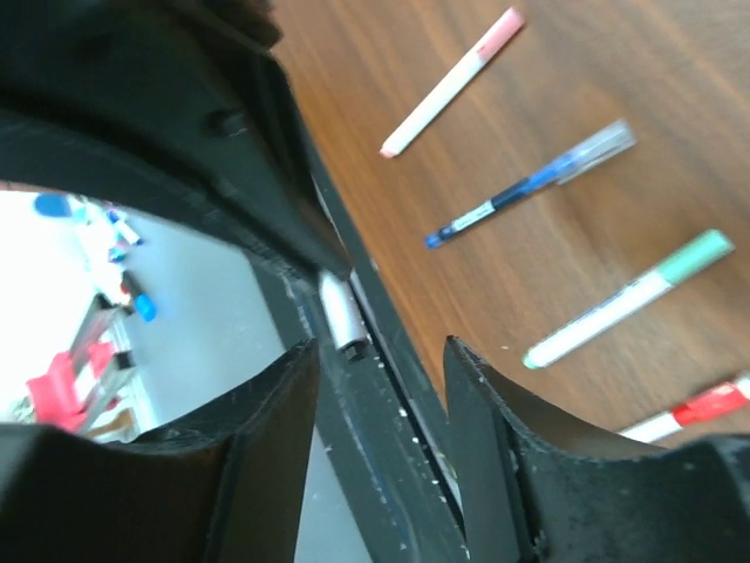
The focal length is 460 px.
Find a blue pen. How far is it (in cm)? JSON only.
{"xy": [615, 137], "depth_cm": 23.7}
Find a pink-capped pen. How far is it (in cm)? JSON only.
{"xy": [511, 22], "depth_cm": 26.4}
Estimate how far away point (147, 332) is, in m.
0.69
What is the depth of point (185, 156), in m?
0.11
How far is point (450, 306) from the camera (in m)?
0.33
